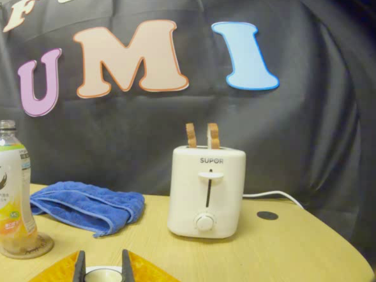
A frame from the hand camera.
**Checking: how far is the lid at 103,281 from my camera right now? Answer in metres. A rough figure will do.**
0.09 metres

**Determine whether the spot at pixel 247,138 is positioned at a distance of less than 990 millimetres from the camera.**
yes

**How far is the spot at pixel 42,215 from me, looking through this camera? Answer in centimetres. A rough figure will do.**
36 centimetres

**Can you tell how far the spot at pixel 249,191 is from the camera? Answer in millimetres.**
644 millimetres

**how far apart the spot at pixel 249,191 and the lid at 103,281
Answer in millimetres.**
612 millimetres

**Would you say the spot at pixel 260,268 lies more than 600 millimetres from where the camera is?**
no

